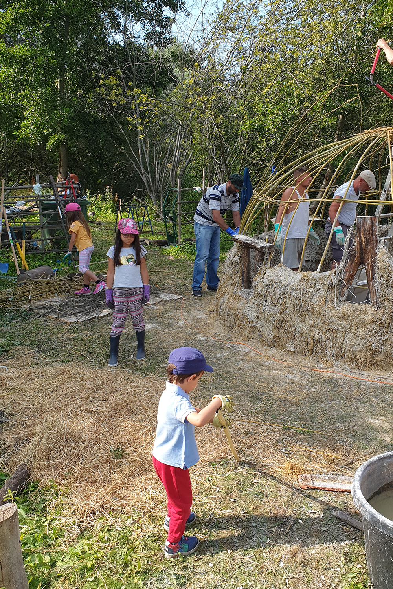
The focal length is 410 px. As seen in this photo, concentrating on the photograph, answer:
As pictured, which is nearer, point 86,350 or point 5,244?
point 86,350

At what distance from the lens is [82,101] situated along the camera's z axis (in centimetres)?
1552

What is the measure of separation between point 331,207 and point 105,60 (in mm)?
13948

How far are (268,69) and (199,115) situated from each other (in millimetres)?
1843

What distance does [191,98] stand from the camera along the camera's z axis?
9117 mm

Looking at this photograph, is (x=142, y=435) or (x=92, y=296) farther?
(x=92, y=296)

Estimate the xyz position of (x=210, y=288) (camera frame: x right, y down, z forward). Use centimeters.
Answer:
(23, -10, 696)

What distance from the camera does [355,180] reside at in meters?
5.17

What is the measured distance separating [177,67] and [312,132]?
779 cm

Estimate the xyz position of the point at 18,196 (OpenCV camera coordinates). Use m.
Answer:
(-3.54, -1.94, 8.13)

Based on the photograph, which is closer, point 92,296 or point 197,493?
point 197,493

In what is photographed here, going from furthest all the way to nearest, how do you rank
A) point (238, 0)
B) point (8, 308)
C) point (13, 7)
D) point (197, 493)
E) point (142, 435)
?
point (13, 7) → point (238, 0) → point (8, 308) → point (142, 435) → point (197, 493)

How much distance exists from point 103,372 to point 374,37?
26.4 ft

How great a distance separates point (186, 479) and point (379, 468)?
0.97 meters

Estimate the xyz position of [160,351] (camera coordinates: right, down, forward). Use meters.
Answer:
(-0.42, 0.66, 4.72)

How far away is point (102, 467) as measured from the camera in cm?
274

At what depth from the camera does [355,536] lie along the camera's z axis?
2201 millimetres

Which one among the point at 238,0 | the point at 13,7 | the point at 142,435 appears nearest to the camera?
the point at 142,435

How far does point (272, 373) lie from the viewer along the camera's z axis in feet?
13.7

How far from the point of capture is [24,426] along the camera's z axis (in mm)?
3170

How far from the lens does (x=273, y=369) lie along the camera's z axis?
14.0ft

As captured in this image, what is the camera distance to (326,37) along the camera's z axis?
26.0 ft

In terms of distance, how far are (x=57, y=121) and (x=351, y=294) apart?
12.8 metres
